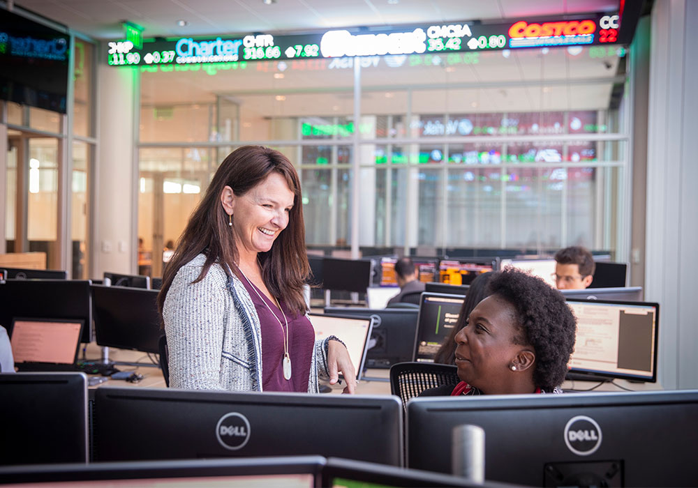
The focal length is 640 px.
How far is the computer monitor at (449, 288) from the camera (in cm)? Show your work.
Opposite edges: (425, 287), (467, 290)
Actual size ~ 25.1 cm
Size in pixels = sqrt((467 - 425)**2 + (290 - 287)**2) = 42 px
Depth = focal length * actual size / size in pixels = 640 * 25.1 / 42 = 382.5 cm
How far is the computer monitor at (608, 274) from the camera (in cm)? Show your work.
Opposite edges: (593, 275), (626, 275)
Actual size ~ 25.6 cm
Size in pixels = 626 - 593 = 33 px
Depth = focal length * actual size / size in pixels = 640 * 25.6 / 33 = 496.5 cm
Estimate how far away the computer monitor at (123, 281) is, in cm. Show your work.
Opposite edges: (103, 277), (150, 282)
Actual size ~ 35.3 cm
Size in pixels = sqrt((150 - 103)**2 + (282 - 277)**2) = 47 px
Depth = focal length * actual size / size in pixels = 640 * 35.3 / 47 = 480.7 cm
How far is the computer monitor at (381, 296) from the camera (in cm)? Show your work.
Opposite edges: (366, 291), (399, 291)
Actual size ~ 27.9 cm
Size in pixels = 399 - 366 = 33 px
Depth = focal length * actual size / size in pixels = 640 * 27.9 / 33 = 541.1 cm
